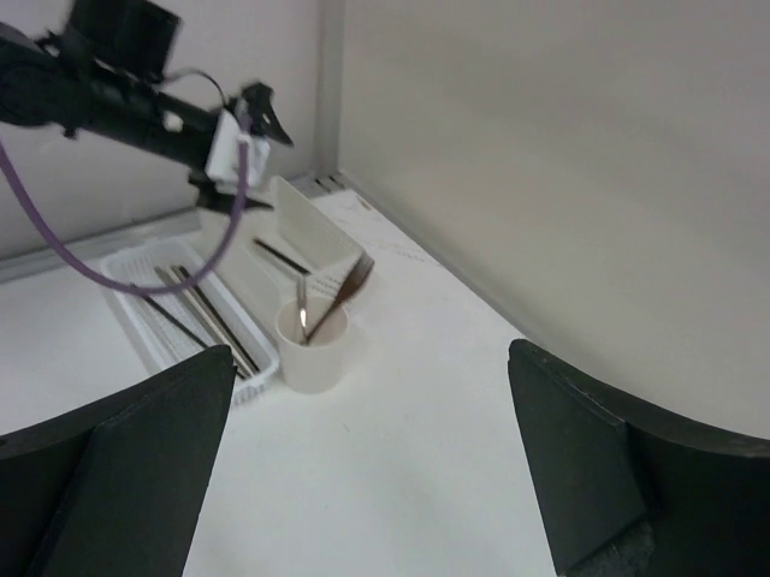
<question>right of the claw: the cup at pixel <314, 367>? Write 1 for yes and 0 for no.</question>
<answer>0</answer>
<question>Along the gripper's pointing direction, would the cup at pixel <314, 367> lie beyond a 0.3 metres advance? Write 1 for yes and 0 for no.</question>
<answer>0</answer>
